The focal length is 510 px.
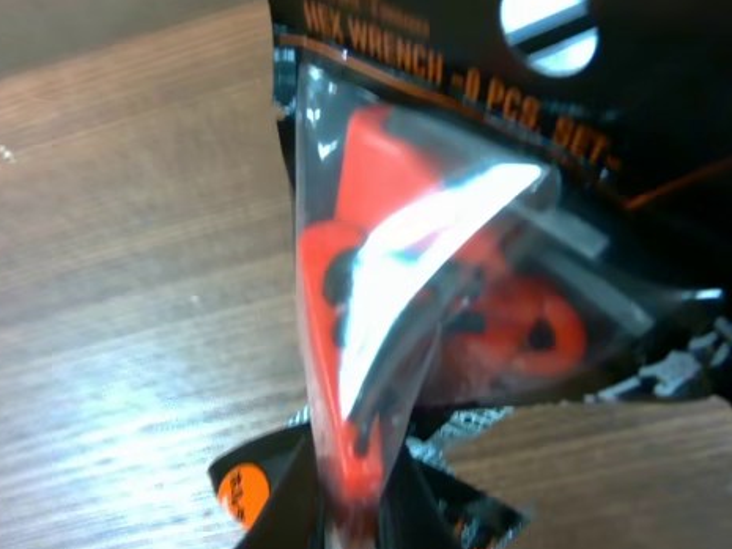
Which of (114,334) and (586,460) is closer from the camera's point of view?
(586,460)

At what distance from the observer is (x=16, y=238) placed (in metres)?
0.175

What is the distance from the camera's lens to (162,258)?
0.543ft

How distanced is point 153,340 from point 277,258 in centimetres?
4.7

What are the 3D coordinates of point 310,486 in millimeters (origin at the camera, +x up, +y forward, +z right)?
(-30, 72, -8)

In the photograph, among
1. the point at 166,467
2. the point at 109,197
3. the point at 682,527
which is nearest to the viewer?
the point at 682,527

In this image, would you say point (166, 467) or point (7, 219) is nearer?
point (166, 467)

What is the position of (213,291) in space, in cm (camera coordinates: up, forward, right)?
(-0.6, 16.1, -4.8)

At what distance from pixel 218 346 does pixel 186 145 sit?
0.232 feet

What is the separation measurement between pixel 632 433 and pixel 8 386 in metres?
0.190

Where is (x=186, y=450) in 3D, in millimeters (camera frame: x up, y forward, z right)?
(-53, 151, -54)

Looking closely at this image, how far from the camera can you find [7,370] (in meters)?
0.165

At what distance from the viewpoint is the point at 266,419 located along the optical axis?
0.150 metres

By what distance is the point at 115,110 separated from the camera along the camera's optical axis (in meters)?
0.181

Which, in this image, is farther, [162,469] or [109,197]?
[109,197]

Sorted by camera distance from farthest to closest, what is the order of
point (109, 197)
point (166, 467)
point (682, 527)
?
point (109, 197) → point (166, 467) → point (682, 527)

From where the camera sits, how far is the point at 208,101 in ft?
0.578

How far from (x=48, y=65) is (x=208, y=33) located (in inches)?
2.56

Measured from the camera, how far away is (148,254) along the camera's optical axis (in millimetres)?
167

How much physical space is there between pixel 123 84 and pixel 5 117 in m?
0.048

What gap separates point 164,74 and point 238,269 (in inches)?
3.14

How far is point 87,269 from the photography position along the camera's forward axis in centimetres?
16.9

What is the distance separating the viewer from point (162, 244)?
16.7 cm
